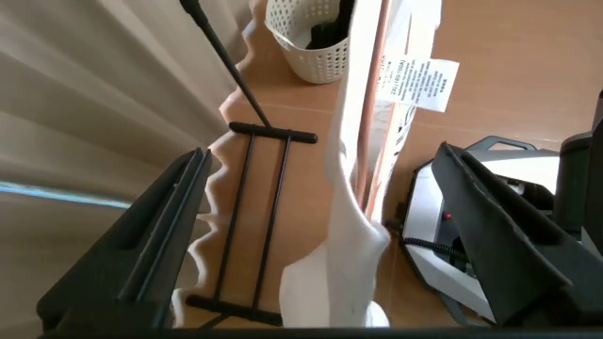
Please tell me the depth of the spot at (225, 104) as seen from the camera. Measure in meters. Its depth is about 1.424 m.
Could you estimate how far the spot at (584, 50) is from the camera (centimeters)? It's 123.9 cm away.
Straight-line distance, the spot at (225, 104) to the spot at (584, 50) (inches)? About 60.6 in.
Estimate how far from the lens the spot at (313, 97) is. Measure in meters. It's 1.370 m away.
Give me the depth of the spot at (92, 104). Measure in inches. Somewhere near 27.6 in.
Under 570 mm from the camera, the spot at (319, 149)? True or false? False
